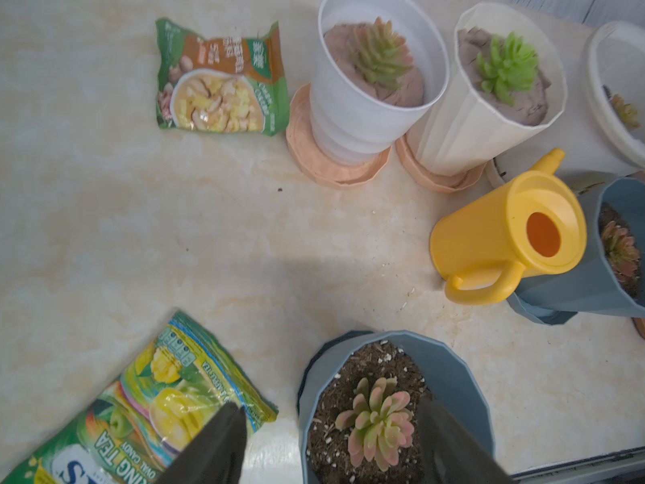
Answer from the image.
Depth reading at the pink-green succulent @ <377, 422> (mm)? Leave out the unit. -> 206
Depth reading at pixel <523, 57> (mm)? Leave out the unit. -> 275
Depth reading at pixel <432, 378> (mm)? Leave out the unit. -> 231
